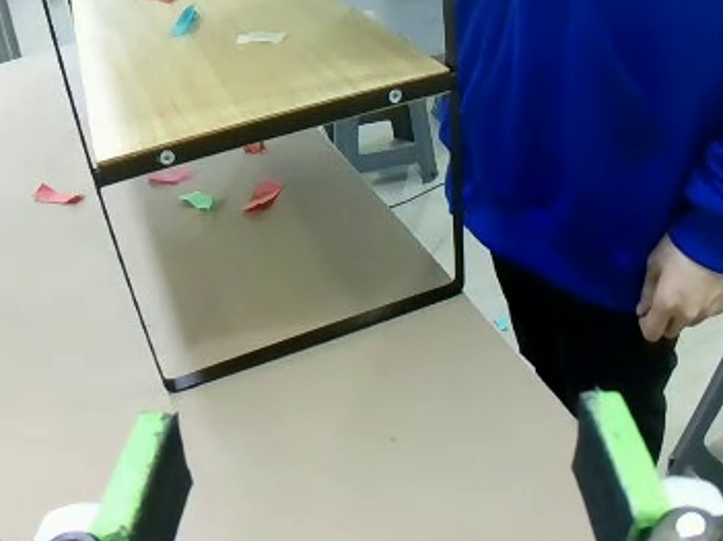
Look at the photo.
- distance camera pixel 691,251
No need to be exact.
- 51 cm.
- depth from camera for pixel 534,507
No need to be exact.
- 36 cm.
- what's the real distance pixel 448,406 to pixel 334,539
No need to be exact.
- 11 cm.
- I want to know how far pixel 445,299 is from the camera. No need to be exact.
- 50 cm.
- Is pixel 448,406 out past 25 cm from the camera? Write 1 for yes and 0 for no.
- 1
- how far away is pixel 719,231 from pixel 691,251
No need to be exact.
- 3 cm.
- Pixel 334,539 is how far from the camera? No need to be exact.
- 36 cm.
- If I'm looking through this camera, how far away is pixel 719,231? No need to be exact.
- 49 cm.
